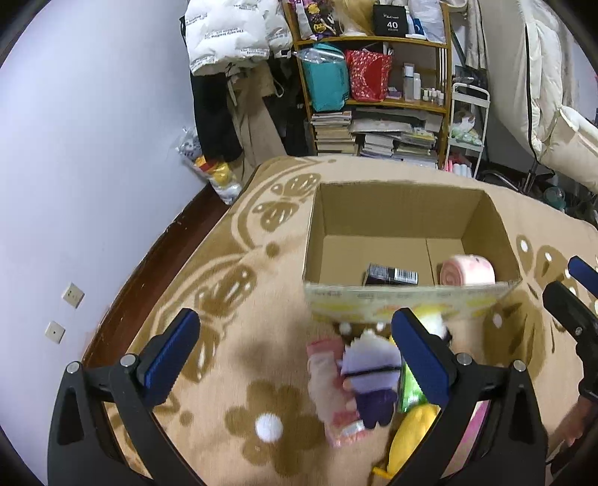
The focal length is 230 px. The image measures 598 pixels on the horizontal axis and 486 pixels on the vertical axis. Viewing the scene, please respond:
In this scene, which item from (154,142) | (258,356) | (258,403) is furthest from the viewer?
(154,142)

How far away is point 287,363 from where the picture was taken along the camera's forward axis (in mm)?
262

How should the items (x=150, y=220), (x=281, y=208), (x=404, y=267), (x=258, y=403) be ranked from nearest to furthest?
(x=258, y=403) → (x=404, y=267) → (x=281, y=208) → (x=150, y=220)

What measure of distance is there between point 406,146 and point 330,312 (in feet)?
3.585

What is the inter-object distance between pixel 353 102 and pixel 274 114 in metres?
0.390

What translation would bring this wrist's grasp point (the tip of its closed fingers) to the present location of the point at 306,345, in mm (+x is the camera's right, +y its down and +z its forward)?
(13, 86, 126)

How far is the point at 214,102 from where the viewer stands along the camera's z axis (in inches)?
32.39

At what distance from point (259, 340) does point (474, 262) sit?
294 mm

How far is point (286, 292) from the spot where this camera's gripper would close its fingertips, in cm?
19.7

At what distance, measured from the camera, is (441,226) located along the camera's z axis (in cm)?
30.4

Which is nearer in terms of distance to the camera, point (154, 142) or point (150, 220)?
point (154, 142)

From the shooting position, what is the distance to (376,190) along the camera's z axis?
279 millimetres

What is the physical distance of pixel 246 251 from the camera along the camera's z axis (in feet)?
1.331

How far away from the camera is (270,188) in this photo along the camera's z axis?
53.5 cm

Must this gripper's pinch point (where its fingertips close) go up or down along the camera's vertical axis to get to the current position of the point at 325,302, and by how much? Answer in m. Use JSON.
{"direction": "down", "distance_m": 0.025}

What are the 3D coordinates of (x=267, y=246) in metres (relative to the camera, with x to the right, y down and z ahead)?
(-0.046, 0.004, 0.377)

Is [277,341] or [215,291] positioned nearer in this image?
[277,341]

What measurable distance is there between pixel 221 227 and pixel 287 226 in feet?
0.529

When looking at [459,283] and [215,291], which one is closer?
[459,283]

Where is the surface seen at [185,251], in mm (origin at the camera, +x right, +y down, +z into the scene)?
(-590, 40, 1132)

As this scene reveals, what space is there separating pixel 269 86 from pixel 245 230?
866mm

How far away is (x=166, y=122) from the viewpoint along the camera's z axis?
34.95 inches

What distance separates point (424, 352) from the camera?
0.071 metres

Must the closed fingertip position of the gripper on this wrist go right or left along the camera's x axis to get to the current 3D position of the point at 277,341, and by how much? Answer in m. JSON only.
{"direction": "left", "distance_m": 0.024}

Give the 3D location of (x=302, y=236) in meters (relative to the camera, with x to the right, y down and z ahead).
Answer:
(0.011, -0.013, 0.382)

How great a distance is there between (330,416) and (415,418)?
0.090m

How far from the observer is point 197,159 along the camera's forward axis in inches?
39.78
